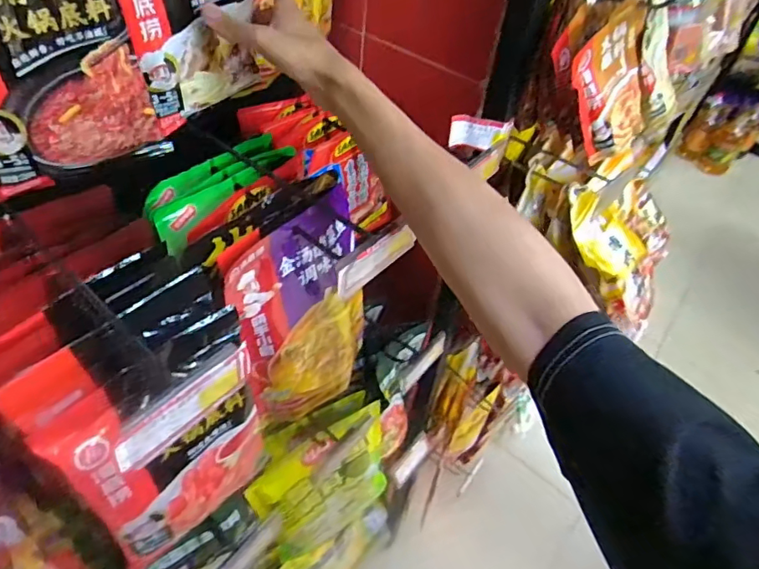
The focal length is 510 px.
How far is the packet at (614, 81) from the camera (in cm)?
56.4
